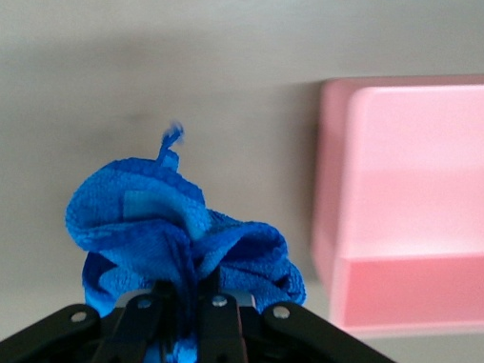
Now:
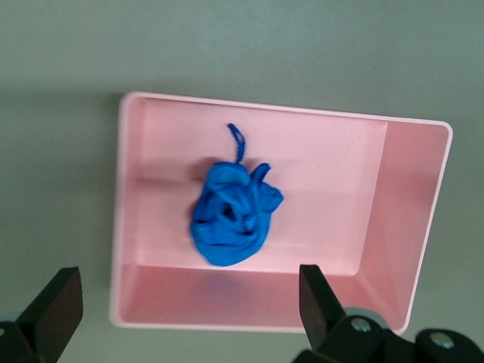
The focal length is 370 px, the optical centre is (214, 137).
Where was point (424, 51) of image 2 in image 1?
out of view
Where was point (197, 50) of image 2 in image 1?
[388, 24]
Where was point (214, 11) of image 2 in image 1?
out of view
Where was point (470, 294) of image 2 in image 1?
out of view
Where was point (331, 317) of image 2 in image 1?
on the gripper
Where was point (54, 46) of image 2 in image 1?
[226, 38]
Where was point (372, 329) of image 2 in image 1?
on the gripper
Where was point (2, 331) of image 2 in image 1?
on the gripper
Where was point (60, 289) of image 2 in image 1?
on the gripper
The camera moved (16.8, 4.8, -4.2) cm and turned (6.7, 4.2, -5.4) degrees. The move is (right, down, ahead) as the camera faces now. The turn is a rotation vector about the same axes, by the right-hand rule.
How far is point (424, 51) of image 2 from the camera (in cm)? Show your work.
In image 1: out of view, so can't triangulate
Depth: about 43.9 cm
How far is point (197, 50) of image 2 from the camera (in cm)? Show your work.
In image 1: (388, 24)
Lens distortion: small
Without the rotation = (388, 24) rotated by (-6.7, -4.2, 5.4) degrees = (359, 87)
Disparity in x = 359 - 197 = 162 px
Pixels from centre = 359 - 214 = 145 px
Depth = (focal length * move right - pixels from centre * move ahead) / disparity = (370 * 16.8 - 145 * (-4.2)) / 162 = (6216 - (-609)) / 162 = 6825 / 162 = 42.1 cm
